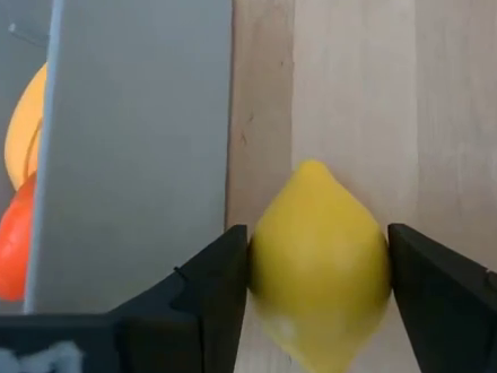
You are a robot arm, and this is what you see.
Tell me how far the end effector's fingertips are from the lemon at (x=317, y=261).
=> Around 2.2 cm
